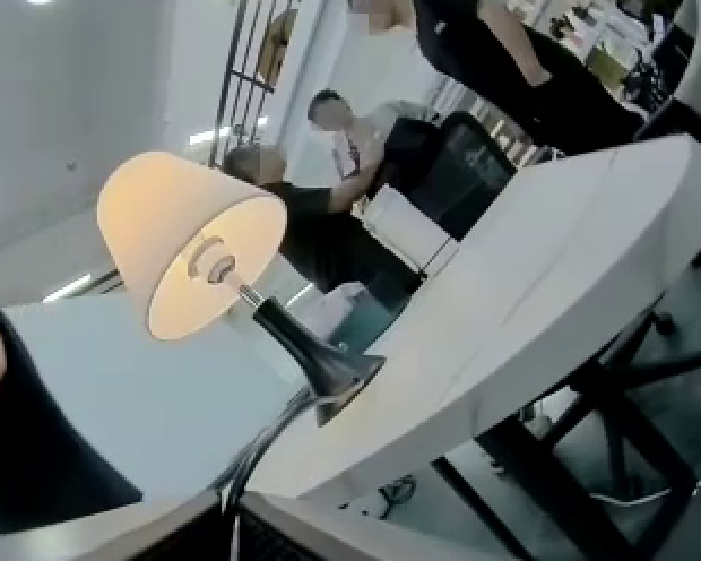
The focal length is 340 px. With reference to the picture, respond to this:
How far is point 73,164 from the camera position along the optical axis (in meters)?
4.17

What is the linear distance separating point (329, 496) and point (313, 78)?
11.334 feet

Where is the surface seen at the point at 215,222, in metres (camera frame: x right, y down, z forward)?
(-0.141, -0.066, 0.352)

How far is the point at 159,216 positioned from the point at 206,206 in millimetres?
50

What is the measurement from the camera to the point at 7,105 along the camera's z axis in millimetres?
2798

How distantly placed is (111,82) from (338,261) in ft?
16.38

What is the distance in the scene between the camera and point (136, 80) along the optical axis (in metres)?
4.07

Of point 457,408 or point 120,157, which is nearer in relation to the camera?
point 457,408

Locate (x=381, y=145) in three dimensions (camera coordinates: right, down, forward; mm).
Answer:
(123, -481, 1262)

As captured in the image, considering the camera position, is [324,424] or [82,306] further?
[82,306]

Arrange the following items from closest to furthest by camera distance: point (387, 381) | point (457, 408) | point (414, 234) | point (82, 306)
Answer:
1. point (457, 408)
2. point (387, 381)
3. point (414, 234)
4. point (82, 306)

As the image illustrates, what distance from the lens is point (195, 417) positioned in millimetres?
1918

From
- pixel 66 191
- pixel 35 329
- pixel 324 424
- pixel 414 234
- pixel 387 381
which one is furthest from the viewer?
pixel 66 191

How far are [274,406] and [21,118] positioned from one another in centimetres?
495.1

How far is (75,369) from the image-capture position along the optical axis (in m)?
1.68

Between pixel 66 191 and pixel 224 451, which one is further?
pixel 66 191

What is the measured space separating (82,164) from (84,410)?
15.251 ft

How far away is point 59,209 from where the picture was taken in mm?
4426

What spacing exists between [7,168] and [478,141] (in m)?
5.69

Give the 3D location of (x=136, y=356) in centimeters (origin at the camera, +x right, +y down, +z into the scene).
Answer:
(-142.3, 49.8, 197.2)

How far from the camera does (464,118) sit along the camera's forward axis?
1.08 meters

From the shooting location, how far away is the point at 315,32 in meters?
2.74

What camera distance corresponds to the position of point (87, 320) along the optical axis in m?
1.93
